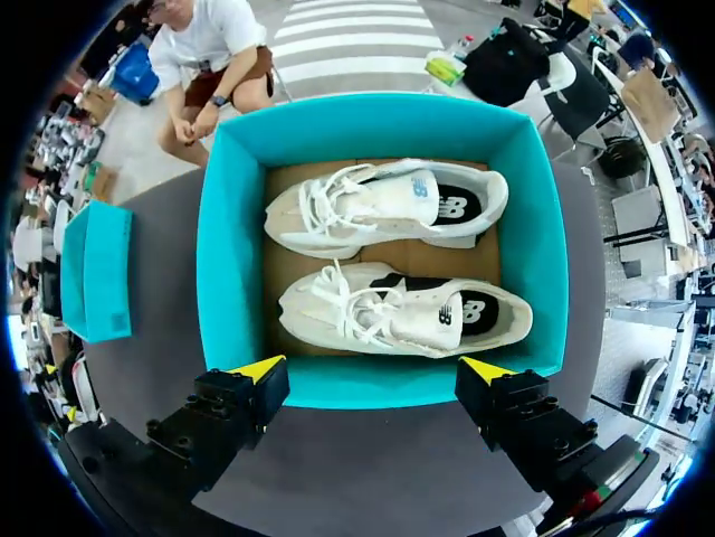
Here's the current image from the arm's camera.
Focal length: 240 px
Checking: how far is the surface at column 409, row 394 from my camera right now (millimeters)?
191 millimeters
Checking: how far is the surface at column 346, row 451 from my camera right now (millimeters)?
313 millimeters
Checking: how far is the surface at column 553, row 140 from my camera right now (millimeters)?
1134 millimeters
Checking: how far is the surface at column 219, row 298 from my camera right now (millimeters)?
210 millimeters
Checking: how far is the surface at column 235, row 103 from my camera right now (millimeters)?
598 millimeters
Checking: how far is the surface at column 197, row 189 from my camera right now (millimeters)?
324 millimeters
